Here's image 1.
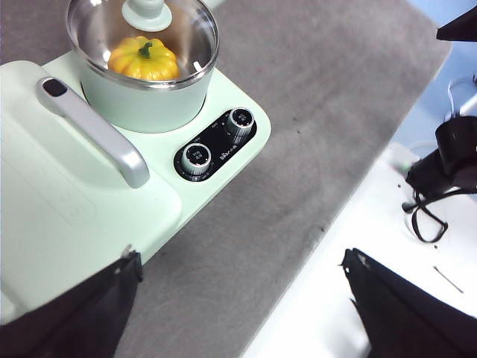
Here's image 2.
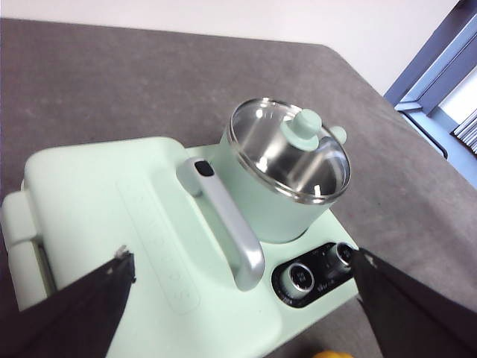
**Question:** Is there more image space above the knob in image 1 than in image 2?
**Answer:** No

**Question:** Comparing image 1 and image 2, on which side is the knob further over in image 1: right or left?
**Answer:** Left

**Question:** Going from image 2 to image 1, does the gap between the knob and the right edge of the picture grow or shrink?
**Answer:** Grow

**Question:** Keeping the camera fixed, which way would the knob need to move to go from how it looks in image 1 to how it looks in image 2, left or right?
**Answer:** Right

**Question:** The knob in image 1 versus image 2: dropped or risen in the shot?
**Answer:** Risen

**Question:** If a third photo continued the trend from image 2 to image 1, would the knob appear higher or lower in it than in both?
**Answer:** Higher

